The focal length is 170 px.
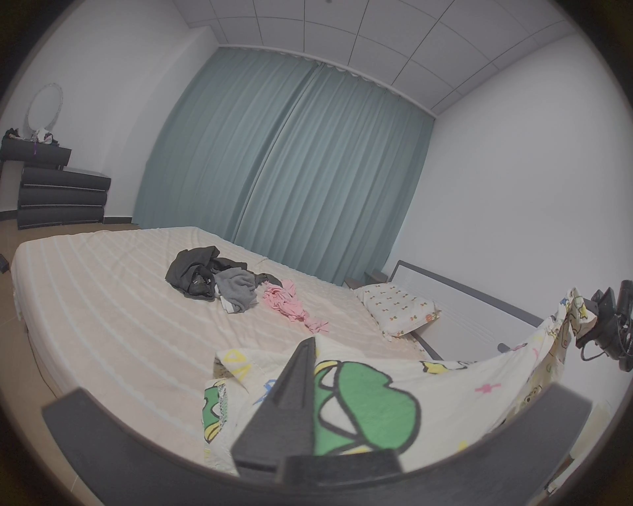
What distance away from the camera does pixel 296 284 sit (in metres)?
1.13

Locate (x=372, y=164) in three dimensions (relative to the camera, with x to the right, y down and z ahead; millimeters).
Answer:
(627, -982, 1723)

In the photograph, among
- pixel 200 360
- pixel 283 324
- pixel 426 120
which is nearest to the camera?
pixel 200 360

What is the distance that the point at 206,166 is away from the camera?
5.276ft

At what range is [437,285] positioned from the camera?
1.01 meters

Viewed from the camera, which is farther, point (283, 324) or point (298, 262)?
point (298, 262)

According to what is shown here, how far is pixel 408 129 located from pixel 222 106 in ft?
7.51

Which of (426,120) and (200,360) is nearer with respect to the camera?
(200,360)

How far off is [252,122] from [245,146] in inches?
12.12

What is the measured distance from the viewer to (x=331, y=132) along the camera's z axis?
164.5cm

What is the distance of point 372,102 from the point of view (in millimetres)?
1601

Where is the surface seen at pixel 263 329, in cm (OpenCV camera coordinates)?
(-18.3, 27.1, 56.0)

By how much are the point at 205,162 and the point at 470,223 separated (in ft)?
8.37

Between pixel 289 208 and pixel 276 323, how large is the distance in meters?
1.35

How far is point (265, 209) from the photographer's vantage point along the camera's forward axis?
5.698 feet

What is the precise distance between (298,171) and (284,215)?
501 mm

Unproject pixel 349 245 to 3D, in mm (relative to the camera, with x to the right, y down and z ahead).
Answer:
(379, -82, 1871)

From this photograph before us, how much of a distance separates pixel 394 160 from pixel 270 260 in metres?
1.76

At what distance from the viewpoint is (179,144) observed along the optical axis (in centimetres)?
152.6

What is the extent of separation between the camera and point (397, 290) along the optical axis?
1286mm

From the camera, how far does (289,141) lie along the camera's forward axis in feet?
5.36

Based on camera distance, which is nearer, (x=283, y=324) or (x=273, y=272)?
(x=283, y=324)

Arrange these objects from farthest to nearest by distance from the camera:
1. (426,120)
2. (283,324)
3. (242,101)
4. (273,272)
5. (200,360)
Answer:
(426,120) → (242,101) → (273,272) → (283,324) → (200,360)
